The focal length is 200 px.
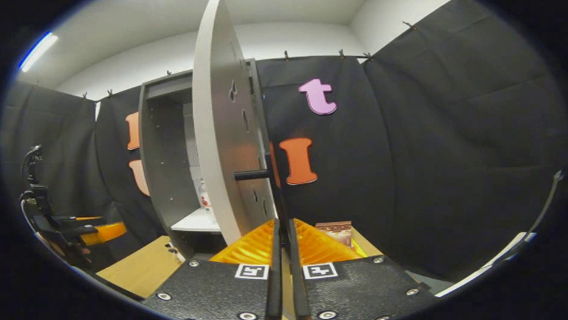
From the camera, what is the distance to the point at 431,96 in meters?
0.734

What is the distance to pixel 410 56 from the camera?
2.495ft

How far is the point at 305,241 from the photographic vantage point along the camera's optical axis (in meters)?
0.108

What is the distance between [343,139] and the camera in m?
1.081

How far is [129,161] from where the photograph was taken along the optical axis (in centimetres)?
99.7

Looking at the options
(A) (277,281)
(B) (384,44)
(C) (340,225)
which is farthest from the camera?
(B) (384,44)

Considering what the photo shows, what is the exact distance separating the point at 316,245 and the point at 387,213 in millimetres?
1209

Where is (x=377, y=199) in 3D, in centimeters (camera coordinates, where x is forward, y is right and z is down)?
(106.7, 58.0, 28.8)

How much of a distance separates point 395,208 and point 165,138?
1356 mm

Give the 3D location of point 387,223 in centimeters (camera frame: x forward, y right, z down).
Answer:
(106.5, 67.5, 48.6)

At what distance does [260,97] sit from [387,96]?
0.909 metres

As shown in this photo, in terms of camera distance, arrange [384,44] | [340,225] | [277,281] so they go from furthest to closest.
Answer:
1. [384,44]
2. [340,225]
3. [277,281]

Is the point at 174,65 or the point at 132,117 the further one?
the point at 174,65

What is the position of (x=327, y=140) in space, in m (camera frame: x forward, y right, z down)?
(1.083, 0.254, -0.129)

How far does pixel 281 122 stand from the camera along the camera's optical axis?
1068 millimetres

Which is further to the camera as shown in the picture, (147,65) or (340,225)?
(147,65)

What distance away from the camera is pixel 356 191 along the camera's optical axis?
1.074m

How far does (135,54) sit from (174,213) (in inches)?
76.86

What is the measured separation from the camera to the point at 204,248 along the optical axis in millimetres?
777

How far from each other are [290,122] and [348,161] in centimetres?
42.7

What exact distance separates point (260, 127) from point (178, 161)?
0.484 meters

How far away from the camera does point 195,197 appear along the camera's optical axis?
2.836 feet

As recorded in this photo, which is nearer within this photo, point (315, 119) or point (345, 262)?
point (345, 262)
